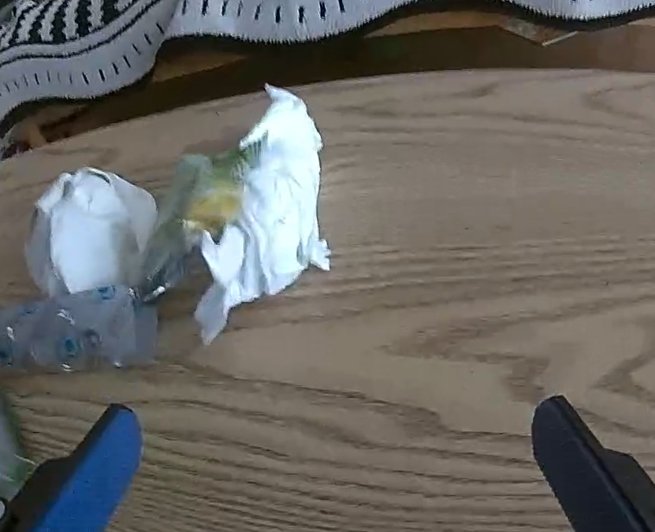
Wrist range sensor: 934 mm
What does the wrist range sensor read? 934 mm
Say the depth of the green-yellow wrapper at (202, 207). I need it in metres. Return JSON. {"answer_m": 0.166}
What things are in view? A wooden table, crumpled white tissue, a green-yellow wrapper, clear plastic with blue marks, a black-and-white patterned textile and two gripper fingers are in view.
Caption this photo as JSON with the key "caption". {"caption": "Crumpled tissue and plastic wrappers on a wooden table, seen between gripper fingers"}
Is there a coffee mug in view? No, there is no coffee mug in view.
